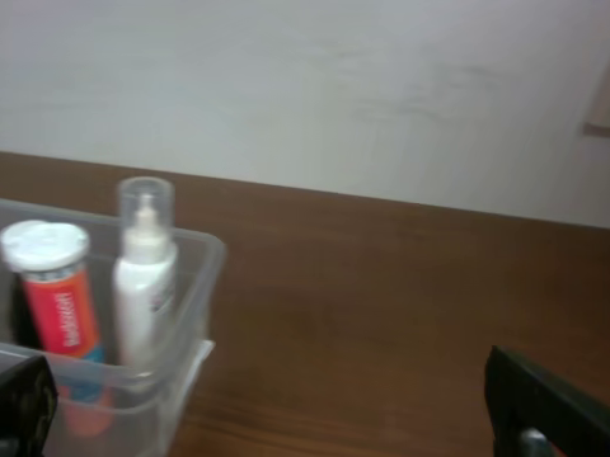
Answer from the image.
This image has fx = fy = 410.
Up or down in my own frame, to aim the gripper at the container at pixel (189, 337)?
down
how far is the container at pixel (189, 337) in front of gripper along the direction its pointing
11.1 cm
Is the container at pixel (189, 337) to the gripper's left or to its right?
left
